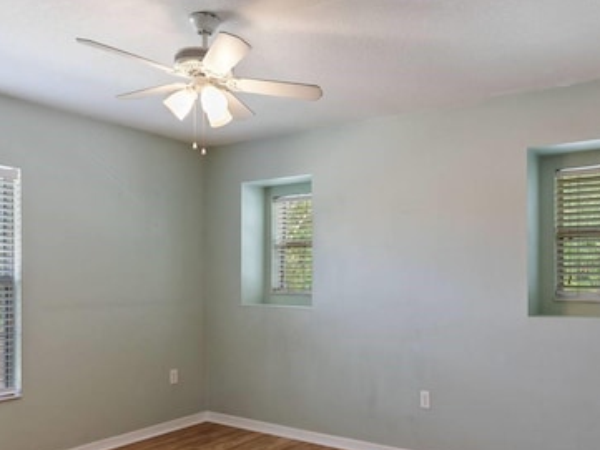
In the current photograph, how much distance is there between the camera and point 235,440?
4.45 meters

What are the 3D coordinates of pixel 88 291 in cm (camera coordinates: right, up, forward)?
(-157, -51, 432)

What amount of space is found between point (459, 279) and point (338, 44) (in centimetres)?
176

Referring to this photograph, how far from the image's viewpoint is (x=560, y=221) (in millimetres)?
3569

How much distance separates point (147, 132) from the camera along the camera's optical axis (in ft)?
15.8

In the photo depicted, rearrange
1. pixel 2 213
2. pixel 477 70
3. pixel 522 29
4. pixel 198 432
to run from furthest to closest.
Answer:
pixel 198 432 > pixel 2 213 > pixel 477 70 > pixel 522 29

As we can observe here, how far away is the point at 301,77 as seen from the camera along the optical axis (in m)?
3.41

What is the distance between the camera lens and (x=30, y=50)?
3155 millimetres

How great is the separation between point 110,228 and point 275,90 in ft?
7.74

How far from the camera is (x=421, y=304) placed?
12.7 feet

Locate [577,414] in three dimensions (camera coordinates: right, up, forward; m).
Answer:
(1.69, -1.15, 3.13)

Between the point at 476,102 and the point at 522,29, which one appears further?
the point at 476,102

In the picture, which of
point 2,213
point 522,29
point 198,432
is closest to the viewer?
point 522,29

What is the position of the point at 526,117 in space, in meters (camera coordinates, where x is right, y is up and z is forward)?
(1.46, 0.69, 3.51)

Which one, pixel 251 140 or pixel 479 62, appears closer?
pixel 479 62

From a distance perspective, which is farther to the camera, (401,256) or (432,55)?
(401,256)

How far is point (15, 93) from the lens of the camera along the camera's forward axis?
3.90 m

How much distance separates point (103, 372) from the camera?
4353 mm

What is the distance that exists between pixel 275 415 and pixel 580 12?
3698 millimetres

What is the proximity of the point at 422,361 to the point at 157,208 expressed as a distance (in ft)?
8.48

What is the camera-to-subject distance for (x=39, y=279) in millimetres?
4029

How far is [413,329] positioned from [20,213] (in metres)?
2.81

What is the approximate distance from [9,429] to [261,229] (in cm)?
251
